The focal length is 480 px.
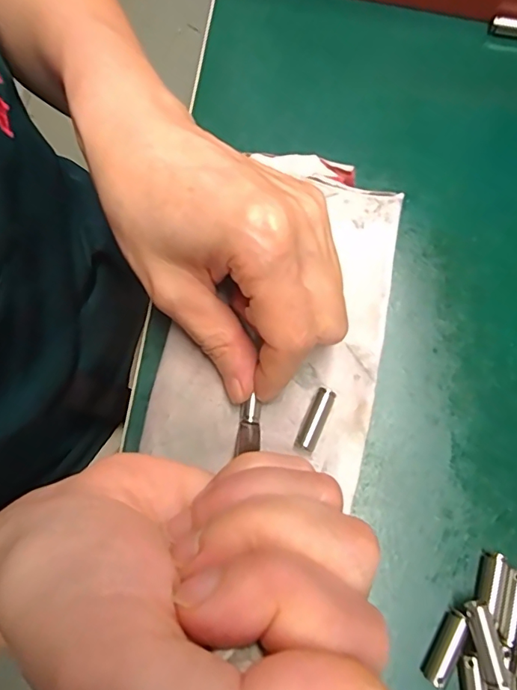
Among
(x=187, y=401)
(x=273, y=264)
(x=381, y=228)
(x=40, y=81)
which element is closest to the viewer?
(x=273, y=264)

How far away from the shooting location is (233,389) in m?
0.185

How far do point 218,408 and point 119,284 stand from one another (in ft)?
0.598

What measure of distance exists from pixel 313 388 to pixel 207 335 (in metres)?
0.050

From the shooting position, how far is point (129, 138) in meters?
0.167

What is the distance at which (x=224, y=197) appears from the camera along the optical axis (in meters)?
0.148

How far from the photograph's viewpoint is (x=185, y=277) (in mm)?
168

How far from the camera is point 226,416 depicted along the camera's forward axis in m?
0.191

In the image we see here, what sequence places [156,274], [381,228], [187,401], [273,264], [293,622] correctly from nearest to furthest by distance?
[293,622], [273,264], [156,274], [187,401], [381,228]

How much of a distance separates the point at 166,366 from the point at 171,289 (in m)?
0.039

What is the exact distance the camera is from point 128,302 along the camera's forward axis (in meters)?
0.345

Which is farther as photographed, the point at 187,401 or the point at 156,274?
the point at 187,401

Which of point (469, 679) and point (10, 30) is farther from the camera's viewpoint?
point (10, 30)

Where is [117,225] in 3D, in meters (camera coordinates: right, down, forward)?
(-0.049, -0.041, 0.169)

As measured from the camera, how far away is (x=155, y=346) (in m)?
0.205

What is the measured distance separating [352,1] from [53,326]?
23.9 cm

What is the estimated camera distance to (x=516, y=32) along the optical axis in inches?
9.64

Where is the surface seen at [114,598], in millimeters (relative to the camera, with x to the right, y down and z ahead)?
(-26, 46, 88)

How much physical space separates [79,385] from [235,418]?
15.5 centimetres

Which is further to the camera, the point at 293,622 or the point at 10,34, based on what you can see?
the point at 10,34

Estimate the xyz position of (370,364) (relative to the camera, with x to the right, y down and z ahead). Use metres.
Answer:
(0.045, 0.008, 0.194)

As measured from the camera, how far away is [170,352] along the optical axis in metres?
0.197

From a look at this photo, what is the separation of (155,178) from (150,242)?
0.068 ft
